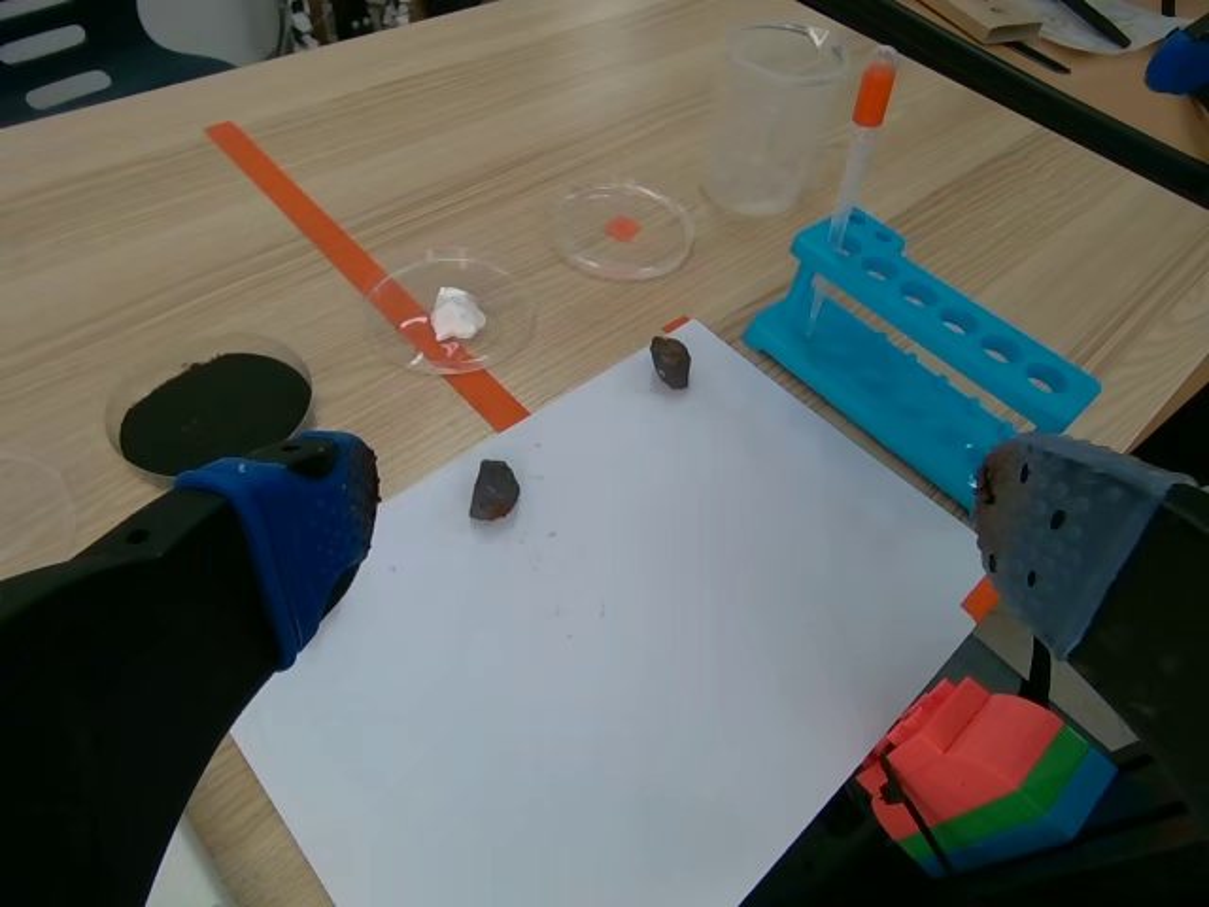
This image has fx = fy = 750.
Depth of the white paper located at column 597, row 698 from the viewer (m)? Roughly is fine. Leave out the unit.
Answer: 0.28
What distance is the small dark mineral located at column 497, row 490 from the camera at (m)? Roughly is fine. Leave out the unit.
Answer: 0.32
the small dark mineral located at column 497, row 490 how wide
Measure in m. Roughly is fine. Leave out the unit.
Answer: 0.02
